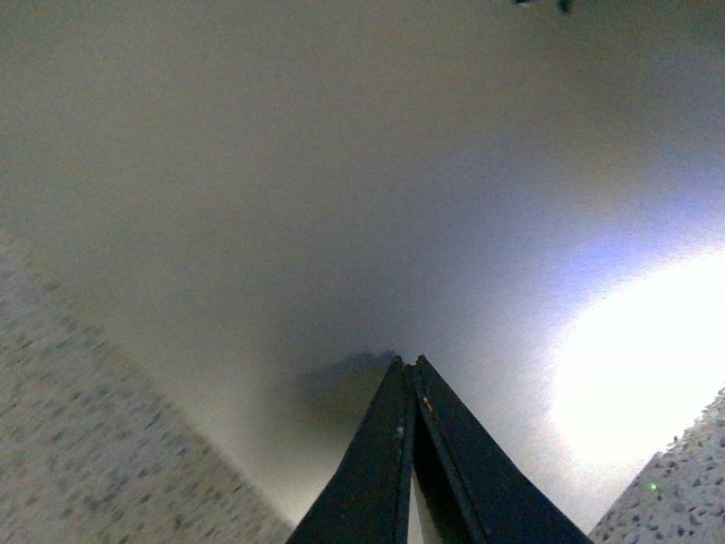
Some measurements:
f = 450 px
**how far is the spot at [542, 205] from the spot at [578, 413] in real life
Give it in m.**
About 0.051 m.

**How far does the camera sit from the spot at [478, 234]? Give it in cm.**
The depth is 11.3 cm.

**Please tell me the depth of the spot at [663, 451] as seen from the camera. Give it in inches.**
Depth: 4.2 in.

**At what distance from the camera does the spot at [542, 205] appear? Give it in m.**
Roughly 0.113 m from the viewpoint.

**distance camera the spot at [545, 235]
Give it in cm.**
Roughly 11.2 cm from the viewpoint.

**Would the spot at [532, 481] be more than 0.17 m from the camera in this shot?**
no

